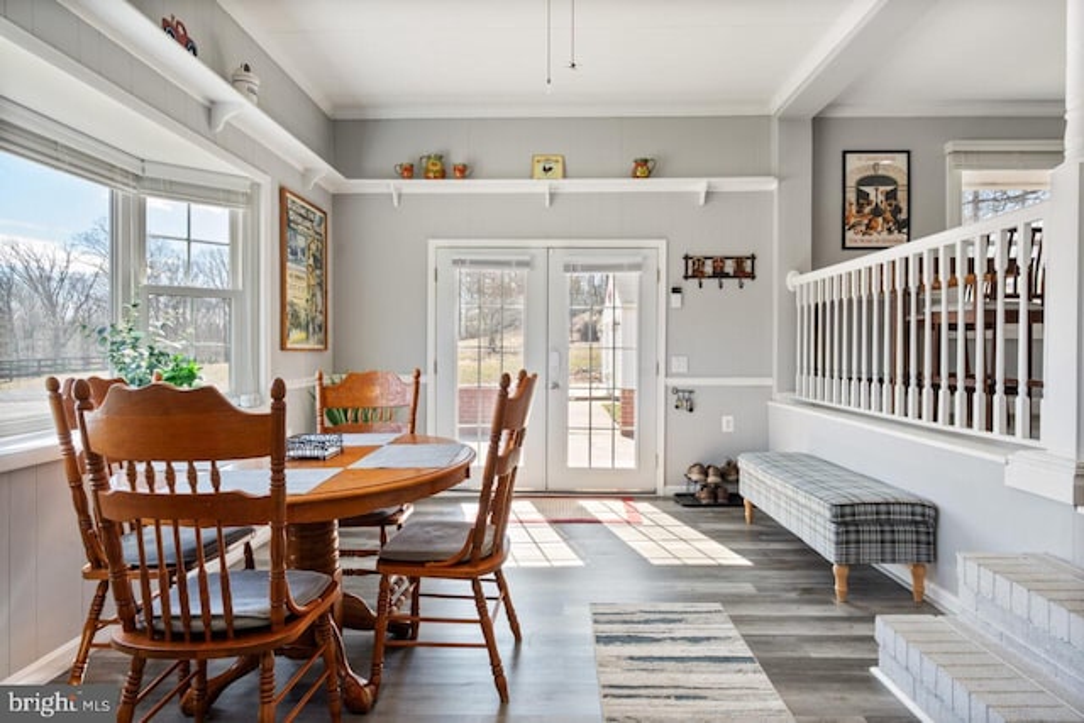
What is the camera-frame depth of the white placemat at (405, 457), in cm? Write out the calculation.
Opposite edges: (361, 458), (472, 454)
True size across the view ≈ 38.5 cm
Apparent size = √((472 − 361)² + (458 − 454)²) = 111 px
Focal length ≈ 620 px
Distance from the camera = focal length × true size / apparent size = 620 × 38.5 / 111 = 215.0 cm
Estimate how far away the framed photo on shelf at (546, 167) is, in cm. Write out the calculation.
Opposite edges: (531, 167), (565, 167)
True size across the view ≈ 25.8 cm
Apparent size = 565 − 531 = 34 px
Distance from the camera = focal length × true size / apparent size = 620 × 25.8 / 34 = 470.5 cm
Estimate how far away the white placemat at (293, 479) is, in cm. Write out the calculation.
Opposite edges: (219, 474), (338, 473)
True size across the view ≈ 33.9 cm
Apparent size = √((338 − 219)² + (474 − 473)²) = 119 px
Distance from the camera = focal length × true size / apparent size = 620 × 33.9 / 119 = 176.6 cm
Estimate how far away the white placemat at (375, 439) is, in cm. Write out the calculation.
Opposite edges: (342, 437), (401, 436)
True size across the view ≈ 24.2 cm
Apparent size = √((401 − 342)² + (437 − 436)²) = 59 px
Distance from the camera = focal length × true size / apparent size = 620 × 24.2 / 59 = 254.3 cm
